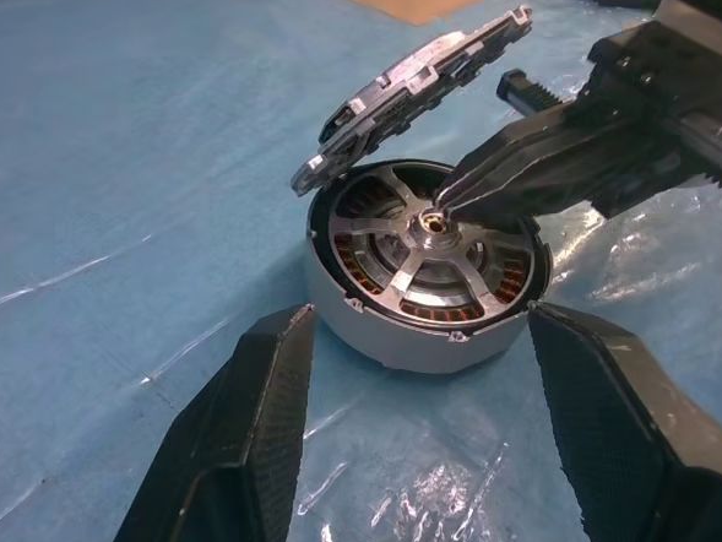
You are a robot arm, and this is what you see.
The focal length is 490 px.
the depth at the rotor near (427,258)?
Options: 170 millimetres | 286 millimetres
170 millimetres
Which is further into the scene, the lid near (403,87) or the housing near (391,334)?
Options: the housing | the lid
the housing
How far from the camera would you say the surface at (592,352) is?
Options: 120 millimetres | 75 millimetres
75 millimetres
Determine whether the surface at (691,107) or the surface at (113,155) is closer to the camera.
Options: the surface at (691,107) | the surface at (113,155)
the surface at (691,107)
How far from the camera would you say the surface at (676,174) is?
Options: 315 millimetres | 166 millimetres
166 millimetres
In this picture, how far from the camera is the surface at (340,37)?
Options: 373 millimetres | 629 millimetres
373 millimetres
